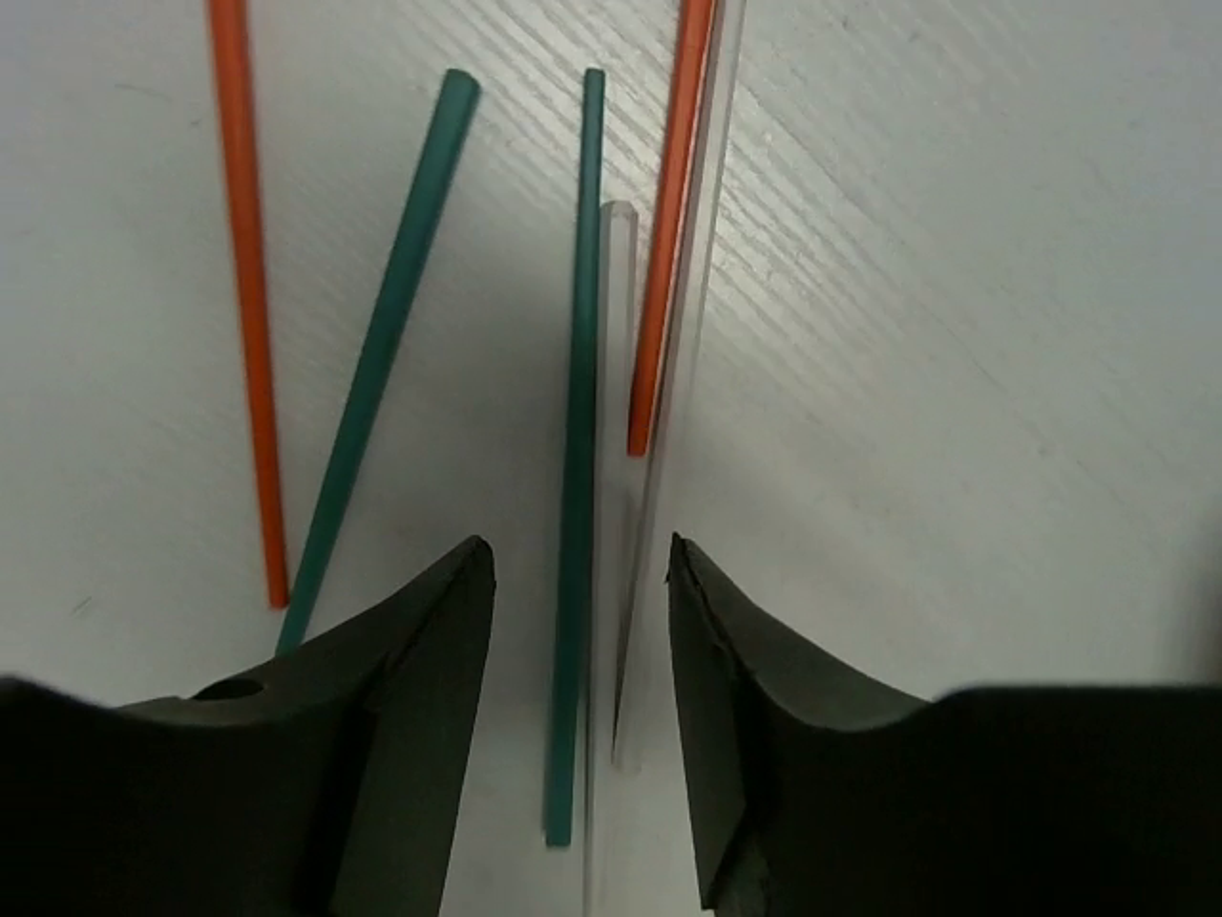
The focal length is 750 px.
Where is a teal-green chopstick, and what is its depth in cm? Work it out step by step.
Location: (575, 583)
Opposite edges: (559, 845), (602, 73)
Size in pixels = √((602 - 559)² + (845 - 73)²) = 773 px
True size ≈ 19.0 cm
Distance from the camera = focal length · true size / size in pixels = 750 · 19.0 / 773 = 18.4 cm
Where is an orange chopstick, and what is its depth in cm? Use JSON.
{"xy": [231, 46], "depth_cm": 14.3}
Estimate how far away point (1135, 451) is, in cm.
18.3
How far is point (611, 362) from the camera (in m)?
0.168
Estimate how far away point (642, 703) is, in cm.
19.4
